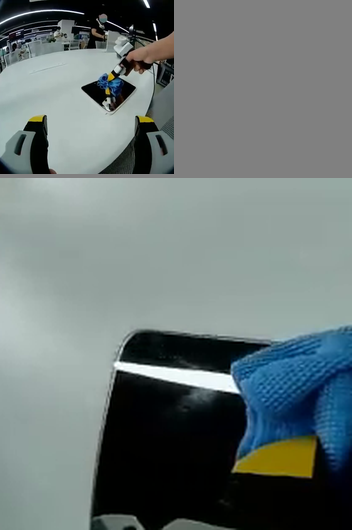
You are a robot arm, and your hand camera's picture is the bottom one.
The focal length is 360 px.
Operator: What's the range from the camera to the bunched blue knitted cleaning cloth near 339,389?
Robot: 0.097 m.
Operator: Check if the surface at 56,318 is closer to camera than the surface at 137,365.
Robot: No.
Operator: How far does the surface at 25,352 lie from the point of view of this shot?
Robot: 0.303 m.
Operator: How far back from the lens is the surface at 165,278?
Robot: 0.220 m.
